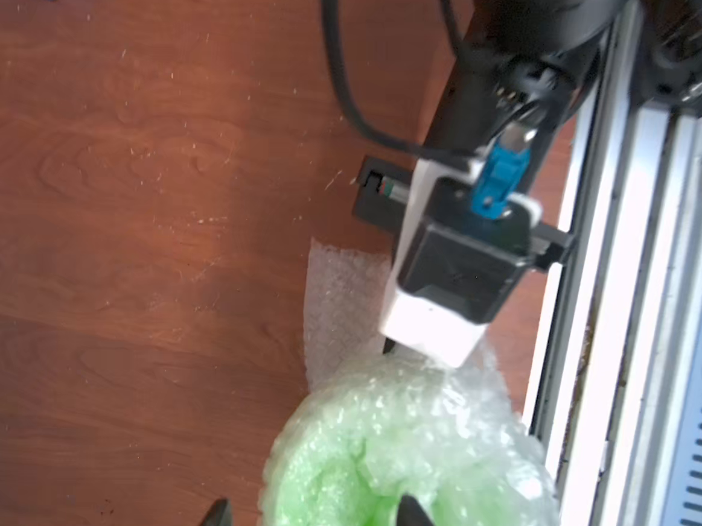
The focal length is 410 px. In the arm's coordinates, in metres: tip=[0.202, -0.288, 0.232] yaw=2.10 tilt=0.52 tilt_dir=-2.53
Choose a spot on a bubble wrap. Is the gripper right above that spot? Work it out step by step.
Bubble wrap: at (405, 425)
Spot straight below the gripper: (326, 439)
Error right in the image ≈ 0.028 m
Error up in the image ≈ 0.006 m
Image right, in the arm's axes = (cos(yaw), sin(yaw)) = (cos(2.10), sin(2.10)) = (-0.505, 0.863)
Image up, in the arm's axes = (-sin(yaw), cos(yaw)) = (-0.863, -0.505)
Move = error right · image right + error up · image up = 0.028 · (-0.505, 0.863) + 0.006 · (-0.863, -0.505) = (-0.019, 0.021) m
Goal = tip + move = (0.202, -0.288) + (-0.019, 0.021) = (0.183, -0.267) m
Distance to move = √((-0.019)² + 0.021²) = 0.028 m
Lined up (within 0.02 m)? 0.028 ≥ 0.02, so no
